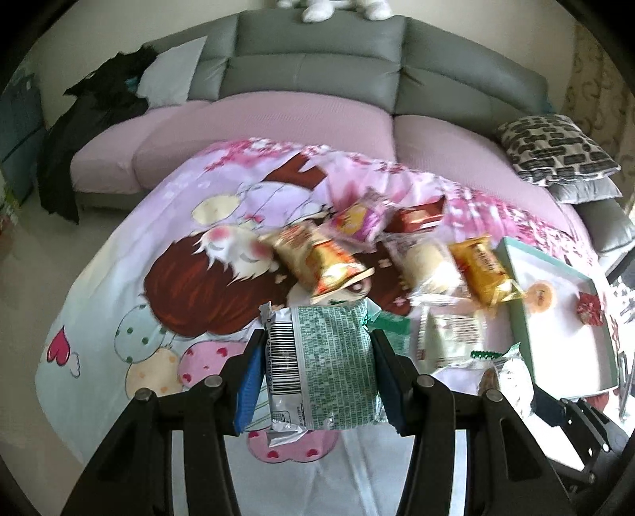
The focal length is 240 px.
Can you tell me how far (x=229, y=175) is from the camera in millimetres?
337

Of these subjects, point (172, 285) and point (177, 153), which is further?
point (177, 153)

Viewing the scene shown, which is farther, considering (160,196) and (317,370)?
(160,196)

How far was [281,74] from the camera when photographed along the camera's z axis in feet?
2.449

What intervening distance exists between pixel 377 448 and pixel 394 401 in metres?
0.119

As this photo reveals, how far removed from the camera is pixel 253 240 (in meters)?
0.263

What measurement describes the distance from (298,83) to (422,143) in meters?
0.587

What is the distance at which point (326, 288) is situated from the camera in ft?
0.683

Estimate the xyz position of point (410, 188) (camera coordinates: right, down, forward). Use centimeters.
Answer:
(15.1, -13.6, 35.4)

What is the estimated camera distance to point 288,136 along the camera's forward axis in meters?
0.482

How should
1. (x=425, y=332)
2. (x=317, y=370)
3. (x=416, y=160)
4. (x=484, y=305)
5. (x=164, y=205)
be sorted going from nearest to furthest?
1. (x=317, y=370)
2. (x=425, y=332)
3. (x=484, y=305)
4. (x=164, y=205)
5. (x=416, y=160)

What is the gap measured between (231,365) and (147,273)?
0.681 feet

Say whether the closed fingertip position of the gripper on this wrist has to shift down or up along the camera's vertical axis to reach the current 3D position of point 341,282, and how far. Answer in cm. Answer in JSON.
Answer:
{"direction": "up", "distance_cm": 2.7}

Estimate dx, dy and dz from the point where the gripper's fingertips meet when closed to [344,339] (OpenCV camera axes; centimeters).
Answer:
(1.2, -0.6, -2.6)

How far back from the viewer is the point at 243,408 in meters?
0.071

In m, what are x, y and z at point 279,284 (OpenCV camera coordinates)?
(-0.037, 0.011, 0.237)

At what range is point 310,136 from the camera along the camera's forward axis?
487 millimetres

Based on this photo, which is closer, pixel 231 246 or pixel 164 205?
pixel 231 246

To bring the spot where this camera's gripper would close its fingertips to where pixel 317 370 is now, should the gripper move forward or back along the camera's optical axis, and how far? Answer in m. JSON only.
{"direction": "back", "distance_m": 0.033}

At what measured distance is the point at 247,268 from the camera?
24.3 cm

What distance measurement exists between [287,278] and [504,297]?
0.239 meters

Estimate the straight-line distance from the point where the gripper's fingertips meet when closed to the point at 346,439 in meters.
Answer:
0.099

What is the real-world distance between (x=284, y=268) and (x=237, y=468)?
19.4cm

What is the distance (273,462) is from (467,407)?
0.483 feet

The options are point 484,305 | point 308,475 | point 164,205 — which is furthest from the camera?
point 164,205

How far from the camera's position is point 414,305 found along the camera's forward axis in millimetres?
222

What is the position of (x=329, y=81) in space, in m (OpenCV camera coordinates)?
(0.050, -0.757, 0.741)
